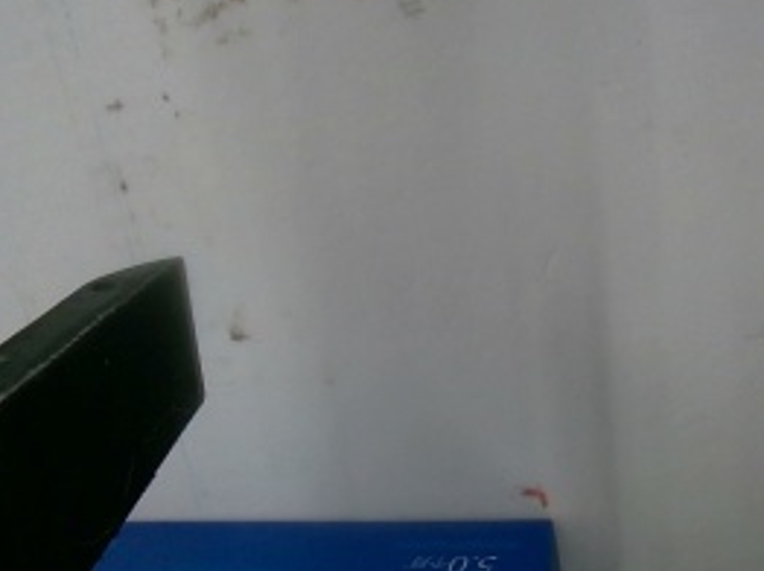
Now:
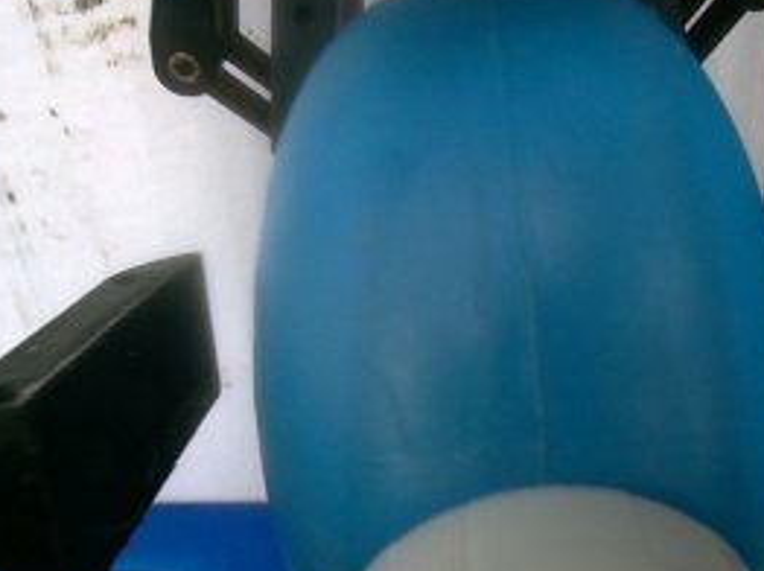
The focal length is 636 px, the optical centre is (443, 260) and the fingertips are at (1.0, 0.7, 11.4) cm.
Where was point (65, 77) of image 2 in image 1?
[178, 60]
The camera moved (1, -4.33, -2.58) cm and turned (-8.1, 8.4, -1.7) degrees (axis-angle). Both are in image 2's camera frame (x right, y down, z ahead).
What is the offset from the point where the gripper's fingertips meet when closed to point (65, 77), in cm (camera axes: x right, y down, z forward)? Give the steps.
Match in image 1: (178, 60)
Lens distortion: small
Corrected for the turn = (178, 60) rotated by (8.1, -8.4, 1.7) degrees = (48, -76)
Parallax in y = -76 - 77 = -153 px
Pixels from centre = -76 - 260 = -336 px
Depth = (focal length * move down - pixels from centre * move ahead) / parallax = (636 * (-4.33) - (-336) * (-2.58)) / (-153) = (-2753.88 - 866.88) / (-153) = -3620.76 / (-153) = 23.7 cm
Right of the camera: about -14.3 cm
Down from the camera: about -6.9 cm
Offset = (right, down, depth) - fingertips = (-14.3, -6.9, 23.7) - (1.0, 0.7, 11.4) = (-15.3, -7.6, 12.3) cm
Between the fingers? no
